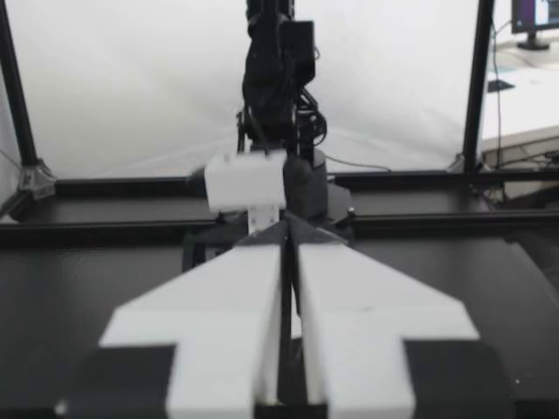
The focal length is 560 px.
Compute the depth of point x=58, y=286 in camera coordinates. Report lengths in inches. 26.5in
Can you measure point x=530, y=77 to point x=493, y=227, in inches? 36.3in
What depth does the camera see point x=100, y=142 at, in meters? 0.979m
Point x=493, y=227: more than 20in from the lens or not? Yes
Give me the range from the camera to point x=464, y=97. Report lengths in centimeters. 90.9cm
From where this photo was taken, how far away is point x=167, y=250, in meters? 0.747m
